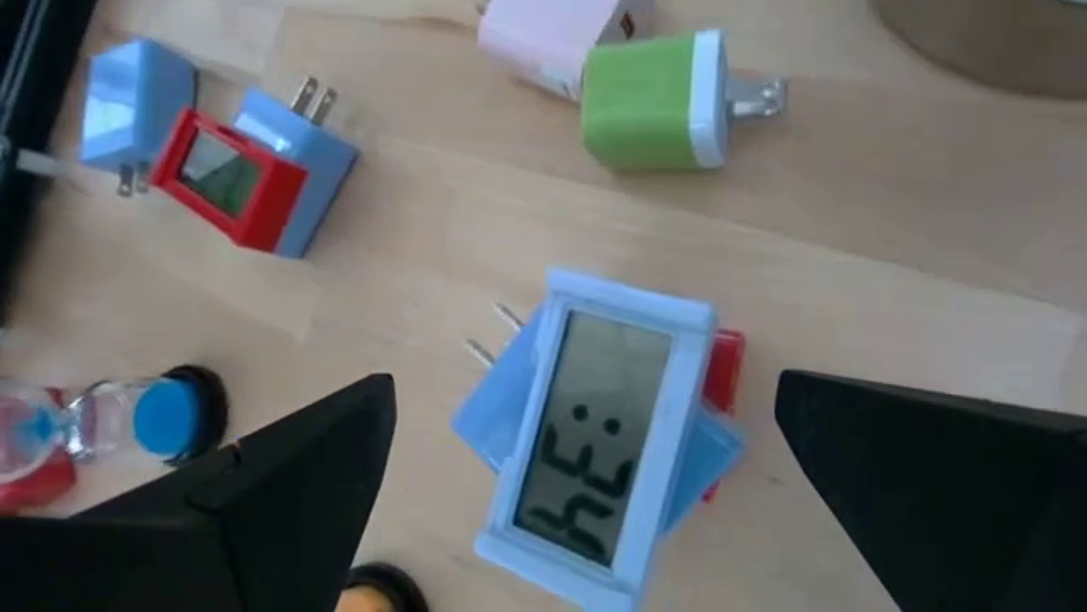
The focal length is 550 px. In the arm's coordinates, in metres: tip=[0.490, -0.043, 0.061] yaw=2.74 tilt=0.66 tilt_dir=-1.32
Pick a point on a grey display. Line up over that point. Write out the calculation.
Grey display: at (598, 436)
Going straight down, the gripper lands at: (598, 398)
Error right in the image ≈ 0.000 m
Error up in the image ≈ -0.008 m
Image right, in the arm's axes = (cos(yaw), sin(yaw)) = (cos(2.74), sin(2.74)) = (-0.920, 0.391)
Image up, in the arm's axes = (-sin(yaw), cos(yaw)) = (-0.391, -0.920)
Move = error right * image right + error up * image up = 0.000 * (-0.920, 0.391) + (-0.008) * (-0.391, -0.920) = (0.003, 0.007) m
Target = tip + move = (0.490, -0.043) + (0.003, 0.007) = (0.493, -0.036) m
Length of the move = sqrt(0.003^2 + 0.007^2) = 0.008 m
Lined up before the move (within 0.02 m)? 0.008 < 0.02, so yes
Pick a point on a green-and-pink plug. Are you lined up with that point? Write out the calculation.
Green-and-pink plug: at (654, 92)
Going straight down, the gripper lands at: (598, 398)
Error right in the image ≈ 0.005 m
Error up in the image ≈ 0.083 m
Image right, in the arm's axes = (cos(yaw), sin(yaw)) = (cos(2.74), sin(2.74)) = (-0.920, 0.391)
Image up, in the arm's axes = (-sin(yaw), cos(yaw)) = (-0.391, -0.920)
Move = error right * image right + error up * image up = 0.005 * (-0.920, 0.391) + 0.083 * (-0.391, -0.920) = (-0.037, -0.074) m
Target = tip + move = (0.490, -0.043) + (-0.037, -0.074) = (0.453, -0.117) m
Length of the move = sqrt((-0.037)^2 + (-0.074)^2) = 0.083 m
Lined up (within 0.02 m)? 0.083 >= 0.02, so no
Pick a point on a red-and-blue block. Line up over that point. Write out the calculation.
Red-and-blue block: at (221, 162)
Going straight down, the gripper lands at: (598, 398)
Error right in the image ≈ -0.157 m
Error up in the image ≈ 0.085 m
Image right, in the arm's axes = (cos(yaw), sin(yaw)) = (cos(2.74), sin(2.74)) = (-0.920, 0.391)
Image up, in the arm's axes = (-sin(yaw), cos(yaw)) = (-0.391, -0.920)
Move = error right * image right + error up * image up = -0.157 * (-0.920, 0.391) + 0.085 * (-0.391, -0.920) = (0.111, -0.140) m
Target = tip + move = (0.490, -0.043) + (0.111, -0.140) = (0.601, -0.183) m
Length of the move = sqrt(0.111^2 + (-0.140)^2) = 0.179 m
Lined up before the move (within 0.02 m)? 0.179 >= 0.02, so no
